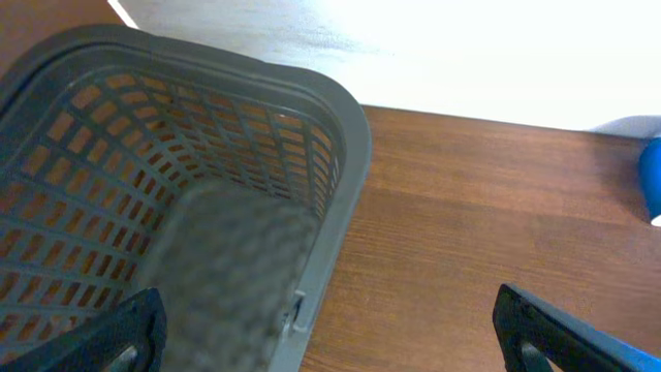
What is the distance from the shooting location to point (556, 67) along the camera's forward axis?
43.4 cm

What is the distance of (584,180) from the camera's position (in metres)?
0.508

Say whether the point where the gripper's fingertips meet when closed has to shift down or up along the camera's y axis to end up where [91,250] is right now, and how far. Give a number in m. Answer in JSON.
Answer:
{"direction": "down", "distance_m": 0.035}

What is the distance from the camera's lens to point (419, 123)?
56.3 cm

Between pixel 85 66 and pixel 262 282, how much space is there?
30.3 cm

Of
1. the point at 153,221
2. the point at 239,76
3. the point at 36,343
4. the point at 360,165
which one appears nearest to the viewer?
the point at 360,165

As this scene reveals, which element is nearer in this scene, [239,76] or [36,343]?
[239,76]

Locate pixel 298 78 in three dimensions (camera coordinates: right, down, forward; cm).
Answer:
(-2.4, -8.1, 24.9)

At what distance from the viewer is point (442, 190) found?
51.6 cm

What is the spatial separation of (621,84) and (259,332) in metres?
0.570

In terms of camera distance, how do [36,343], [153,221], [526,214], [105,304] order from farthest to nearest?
[526,214], [153,221], [105,304], [36,343]

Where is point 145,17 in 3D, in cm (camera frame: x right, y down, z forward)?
(-27.8, -25.2, 49.3)

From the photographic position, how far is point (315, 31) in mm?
457

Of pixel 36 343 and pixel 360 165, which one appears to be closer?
pixel 360 165

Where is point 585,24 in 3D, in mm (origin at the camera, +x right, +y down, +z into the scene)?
(284, -182, 372)

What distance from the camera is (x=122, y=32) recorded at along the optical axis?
0.860 ft

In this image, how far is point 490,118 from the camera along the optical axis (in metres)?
0.555

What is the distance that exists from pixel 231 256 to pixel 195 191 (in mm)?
113

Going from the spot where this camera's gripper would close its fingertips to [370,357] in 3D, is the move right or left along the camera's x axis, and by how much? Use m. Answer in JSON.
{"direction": "right", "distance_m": 0.051}

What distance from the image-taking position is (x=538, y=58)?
0.426 meters

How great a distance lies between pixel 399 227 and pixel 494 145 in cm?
21.1

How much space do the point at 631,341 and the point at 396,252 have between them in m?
0.313

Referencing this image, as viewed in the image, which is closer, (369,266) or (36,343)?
(36,343)

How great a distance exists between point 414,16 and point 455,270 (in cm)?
33.9

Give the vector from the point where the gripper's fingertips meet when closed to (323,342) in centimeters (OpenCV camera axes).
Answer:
(-1.0, 17.4, 35.0)

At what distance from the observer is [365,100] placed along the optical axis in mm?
579

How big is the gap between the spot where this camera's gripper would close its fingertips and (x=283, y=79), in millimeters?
193
